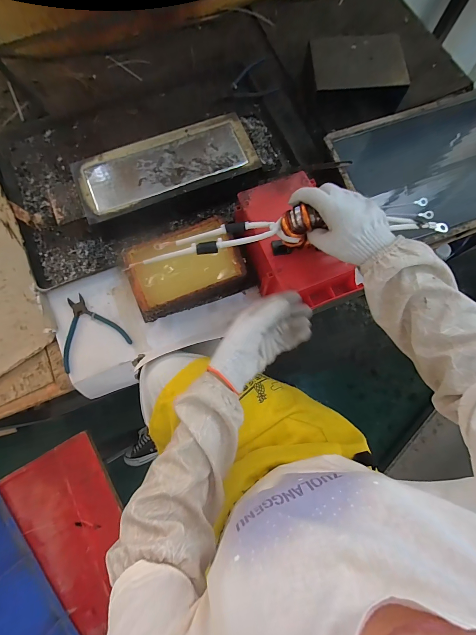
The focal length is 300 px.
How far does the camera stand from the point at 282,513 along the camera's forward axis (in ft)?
0.848

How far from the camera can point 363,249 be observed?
0.367 metres

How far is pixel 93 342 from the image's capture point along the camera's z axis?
0.568 m

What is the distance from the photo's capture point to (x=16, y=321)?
0.604 metres

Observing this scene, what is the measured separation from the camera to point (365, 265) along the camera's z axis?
37.3 cm

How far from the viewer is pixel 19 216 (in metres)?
0.591

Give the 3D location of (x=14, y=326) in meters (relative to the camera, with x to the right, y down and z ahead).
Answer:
(-0.452, 0.018, 0.601)

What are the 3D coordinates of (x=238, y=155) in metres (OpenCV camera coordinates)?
(0.000, -0.314, 0.578)

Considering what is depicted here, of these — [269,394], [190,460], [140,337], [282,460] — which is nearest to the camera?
[190,460]

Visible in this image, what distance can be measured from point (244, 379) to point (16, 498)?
21.13 inches

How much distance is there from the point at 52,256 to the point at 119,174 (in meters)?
0.218

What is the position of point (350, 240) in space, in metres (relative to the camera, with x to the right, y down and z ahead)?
(0.141, -0.097, 0.372)

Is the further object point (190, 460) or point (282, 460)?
point (282, 460)

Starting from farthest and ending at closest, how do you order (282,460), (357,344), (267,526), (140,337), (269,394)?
(357,344)
(140,337)
(269,394)
(282,460)
(267,526)

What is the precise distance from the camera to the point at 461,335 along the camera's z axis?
32.6 centimetres

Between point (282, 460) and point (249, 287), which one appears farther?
point (249, 287)

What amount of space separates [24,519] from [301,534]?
0.601 metres

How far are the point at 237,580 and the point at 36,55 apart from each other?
110.0 cm

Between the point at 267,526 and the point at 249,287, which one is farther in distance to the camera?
the point at 249,287

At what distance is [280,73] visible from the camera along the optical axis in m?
0.779

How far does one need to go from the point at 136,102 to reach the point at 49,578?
1.006 metres

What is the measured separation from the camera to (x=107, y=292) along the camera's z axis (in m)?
0.596

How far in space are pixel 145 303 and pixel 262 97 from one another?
0.563 m
